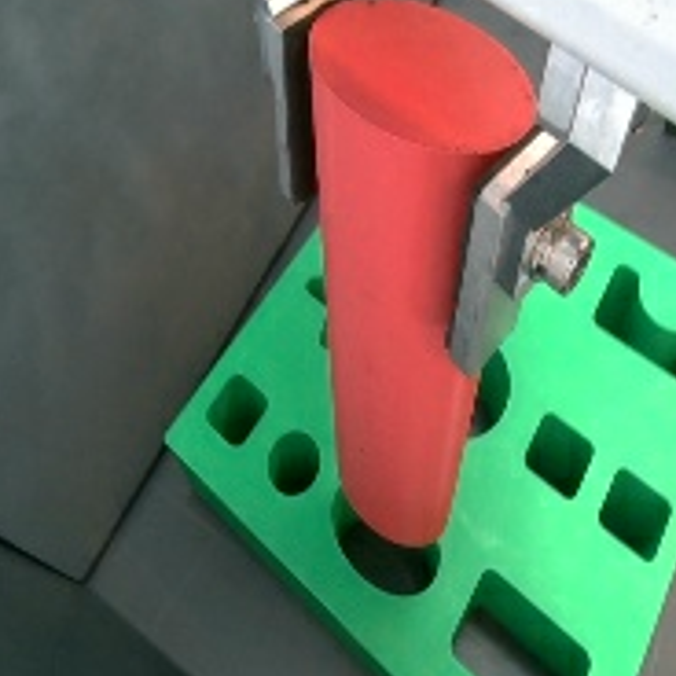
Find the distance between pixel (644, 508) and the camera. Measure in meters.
Roughly 0.28 m.
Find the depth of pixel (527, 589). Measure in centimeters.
25 cm.
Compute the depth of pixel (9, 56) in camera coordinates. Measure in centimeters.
31 cm or so.
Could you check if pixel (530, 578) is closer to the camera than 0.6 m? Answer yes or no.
yes
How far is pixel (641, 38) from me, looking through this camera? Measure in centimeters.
Pixel (641, 38) sits about 7 cm away.
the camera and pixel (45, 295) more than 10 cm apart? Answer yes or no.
yes
